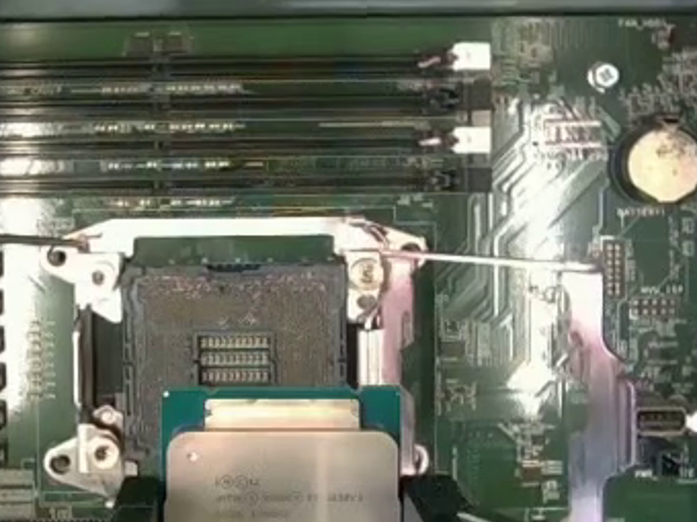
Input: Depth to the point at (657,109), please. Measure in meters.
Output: Its depth is about 0.228 meters.
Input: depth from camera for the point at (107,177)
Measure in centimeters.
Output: Somewhere near 20.9 centimeters.
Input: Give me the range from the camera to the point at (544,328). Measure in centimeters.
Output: It's about 22.9 centimeters away.
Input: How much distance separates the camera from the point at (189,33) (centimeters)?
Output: Roughly 20.8 centimeters.
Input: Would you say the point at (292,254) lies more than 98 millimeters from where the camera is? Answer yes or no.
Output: Yes.
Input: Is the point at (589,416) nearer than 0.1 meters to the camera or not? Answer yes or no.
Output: No.
